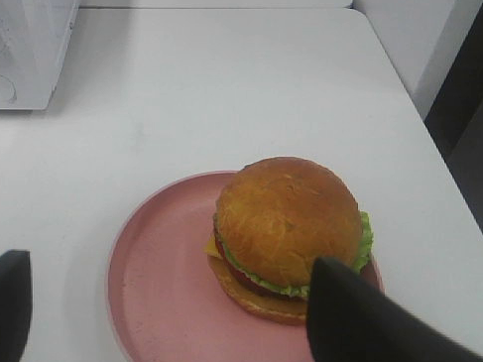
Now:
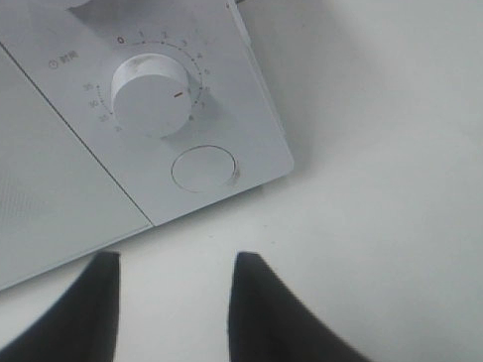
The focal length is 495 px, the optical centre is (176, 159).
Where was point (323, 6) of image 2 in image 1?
[125, 35]
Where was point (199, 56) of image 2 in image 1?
[8, 30]
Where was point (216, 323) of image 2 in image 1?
out of view
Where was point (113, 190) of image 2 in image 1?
out of view
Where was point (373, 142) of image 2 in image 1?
[94, 112]
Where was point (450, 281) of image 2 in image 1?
[79, 174]
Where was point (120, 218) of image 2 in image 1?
out of view
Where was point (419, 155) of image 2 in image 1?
[107, 125]
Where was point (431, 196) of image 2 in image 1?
[98, 143]
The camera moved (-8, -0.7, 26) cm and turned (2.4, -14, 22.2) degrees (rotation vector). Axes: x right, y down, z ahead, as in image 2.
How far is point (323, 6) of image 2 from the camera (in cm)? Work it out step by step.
Same point in image 1: (125, 35)
Lens distortion: small
With the camera's turn undone = (125, 35) rotated by (-2.4, 14, -22.2) degrees = (205, 62)
Shift in x = 205 - 323 = -118 px
Pixels from centre = 205 - 176 = 29 px
Depth = (focal length · move right - pixels from centre · move ahead) / shift = (495 · (-8) - 29 · 26) / (-118) = (-3960 - 754) / (-118) = -4714 / (-118) = 39.9 cm
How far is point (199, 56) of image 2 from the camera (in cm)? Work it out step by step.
Same point in image 1: (8, 30)
Lens distortion: small
With the camera's turn undone = (8, 30) rotated by (-2.4, 14, -22.2) degrees = (103, 104)
Shift in x = 103 - 199 = -96 px
Pixels from centre = 103 - 176 = -73 px
Depth = (focal length · move right - pixels from centre · move ahead) / shift = (495 · (-8) - (-73) · 26) / (-96) = (-3960 - (-1898)) / (-96) = -2062 / (-96) = 21.5 cm
